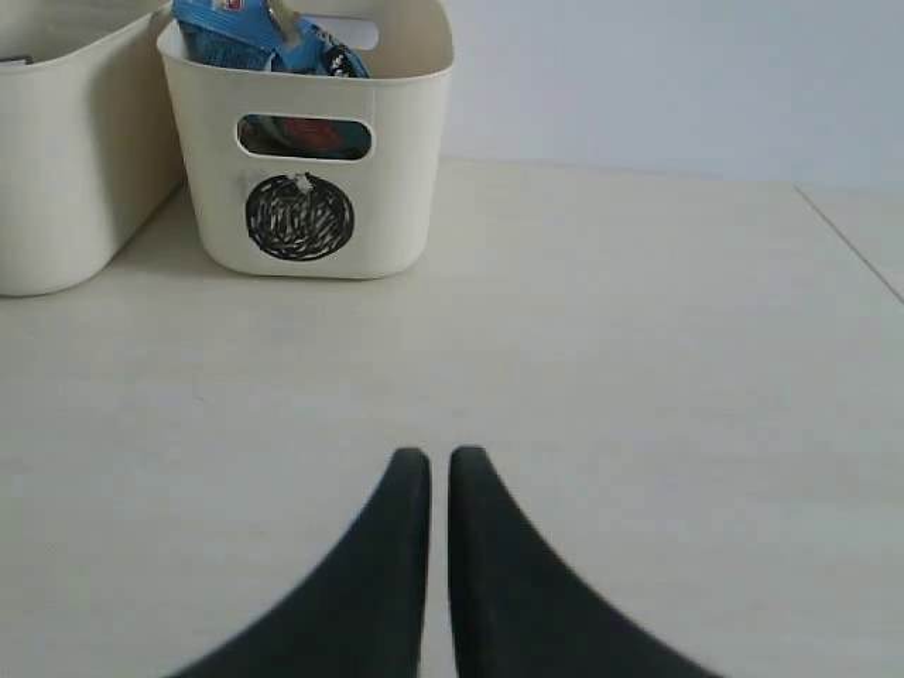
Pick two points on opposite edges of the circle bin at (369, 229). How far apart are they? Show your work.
Actual size: about 15.7 cm
Opposite edges: (181, 139), (439, 139)
Size in the image = 439 - 181 = 258 px
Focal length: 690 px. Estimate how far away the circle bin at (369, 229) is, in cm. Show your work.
Distance = focal length * actual size / size in the image = 690 * 15.7 / 258 = 42.0 cm
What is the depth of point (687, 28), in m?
0.586
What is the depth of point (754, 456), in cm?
37.4
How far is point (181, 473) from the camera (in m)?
0.335
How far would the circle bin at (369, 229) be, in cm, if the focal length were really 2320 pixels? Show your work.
Distance = focal length * actual size / size in the image = 2320 * 15.7 / 258 = 141.2 cm
